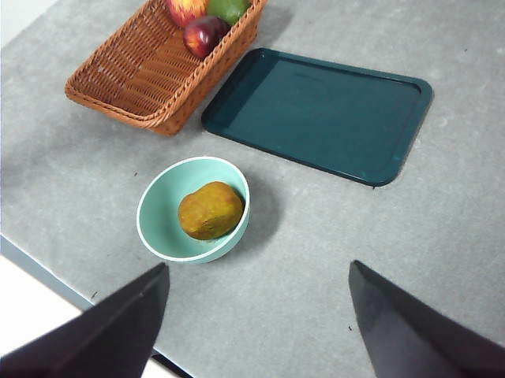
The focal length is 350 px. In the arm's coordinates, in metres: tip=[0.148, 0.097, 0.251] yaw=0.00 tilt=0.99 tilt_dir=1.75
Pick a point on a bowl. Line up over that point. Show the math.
Bowl: at (151, 228)
Where the gripper would land: (325, 367)
Gap right in the image ≈ -0.164 m
Gap up in the image ≈ 0.128 m
Image right, in the arm's axes = (cos(yaw), sin(yaw)) = (cos(0.00), sin(0.00)) = (1.000, 0.000)
Image up, in the arm's axes = (-sin(yaw), cos(yaw)) = (0.000, 1.000)
Move = gap right × image right + gap up × image up = -0.164 × (1.000, 0.000) + 0.128 × (0.000, 1.000) = (-0.164, 0.128) m
New position = tip + move = (0.148, 0.097) + (-0.164, 0.128) = (-0.016, 0.225) m
Length of the move = √((-0.164)² + 0.128²) = 0.208 m
Lined up already (within 0.02 m)? 0.208 ≥ 0.02, so no
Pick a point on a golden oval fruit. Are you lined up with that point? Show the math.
Golden oval fruit: at (211, 209)
Where the gripper would land: (325, 367)
Gap right in the image ≈ -0.098 m
Gap up in the image ≈ 0.140 m
Image right, in the arm's axes = (cos(yaw), sin(yaw)) = (cos(0.00), sin(0.00)) = (1.000, 0.000)
Image up, in the arm's axes = (-sin(yaw), cos(yaw)) = (0.000, 1.000)
Move = gap right × image right + gap up × image up = -0.098 × (1.000, 0.000) + 0.140 × (0.000, 1.000) = (-0.098, 0.140) m
New position = tip + move = (0.148, 0.097) + (-0.098, 0.140) = (0.050, 0.237) m
Length of the move = √((-0.098)² + 0.140²) = 0.171 m
Lined up (within 0.02 m)? 0.171 ≥ 0.02, so no
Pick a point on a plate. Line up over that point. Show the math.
Plate: at (316, 110)
Where the gripper would land: (325, 367)
Gap right in the image ≈ 0.018 m, after correcting for the viewing angle (in raw pixels, the point is left of the landing spot)
Gap up in the image ≈ 0.293 m
Image right, in the arm's axes = (cos(yaw), sin(yaw)) = (cos(0.00), sin(0.00)) = (1.000, 0.000)
Image up, in the arm's axes = (-sin(yaw), cos(yaw)) = (0.000, 1.000)
Move = gap right × image right + gap up × image up = 0.018 × (1.000, 0.000) + 0.293 × (0.000, 1.000) = (0.018, 0.293) m
New position = tip + move = (0.148, 0.097) + (0.018, 0.293) = (0.166, 0.390) m
Length of the move = √(0.018² + 0.293²) = 0.294 m
Lined up already (within 0.02 m)? 0.294 ≥ 0.02, so no
